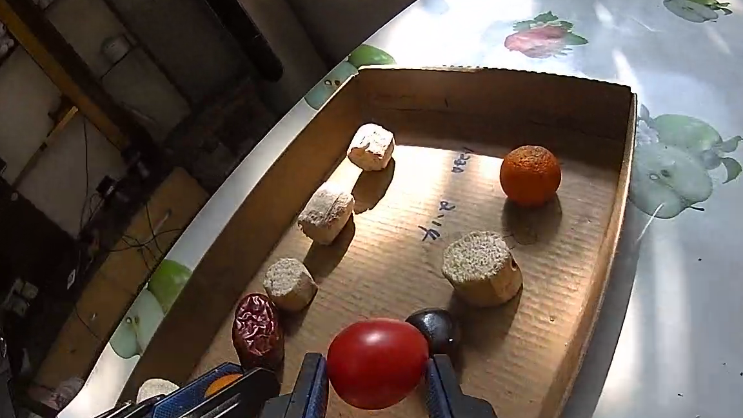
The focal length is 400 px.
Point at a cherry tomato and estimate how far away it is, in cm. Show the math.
Location: (376, 362)
Edge pixels: (326, 363), (426, 363)
Span in the image = 426 - 326 = 100 px
Real span ≈ 3.0 cm
Distance from the camera = focal length · real span / span in the image = 400 · 3.0 / 100 = 12.0 cm
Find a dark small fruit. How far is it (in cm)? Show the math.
Location: (441, 329)
Edge pixels: (423, 309), (454, 353)
Span in the image = √((454 - 423)² + (353 - 309)²) = 54 px
Real span ≈ 2.3 cm
Distance from the camera = focal length · real span / span in the image = 400 · 2.3 / 54 = 17.0 cm
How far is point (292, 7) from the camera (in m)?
1.642
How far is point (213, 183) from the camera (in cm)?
160.7
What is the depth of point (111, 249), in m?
1.348
